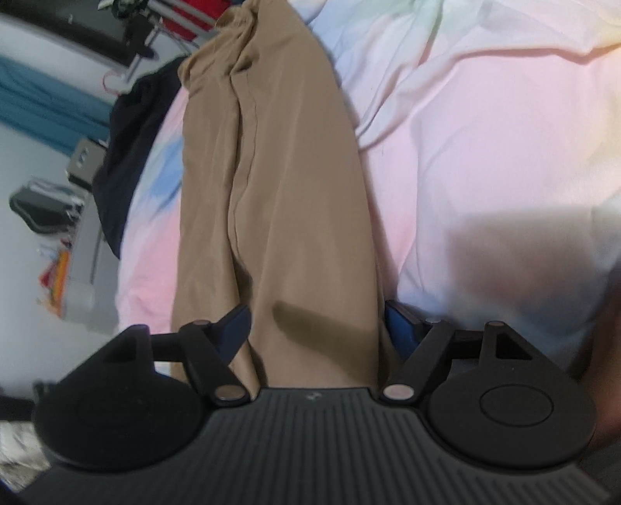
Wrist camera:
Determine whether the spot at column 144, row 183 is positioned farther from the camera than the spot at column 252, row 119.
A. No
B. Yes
B
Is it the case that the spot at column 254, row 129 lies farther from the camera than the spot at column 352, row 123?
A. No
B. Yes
B
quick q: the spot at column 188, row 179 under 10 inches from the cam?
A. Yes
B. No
B
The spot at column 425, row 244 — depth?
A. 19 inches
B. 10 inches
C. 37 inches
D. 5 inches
D
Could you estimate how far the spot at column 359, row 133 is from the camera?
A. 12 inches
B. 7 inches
B
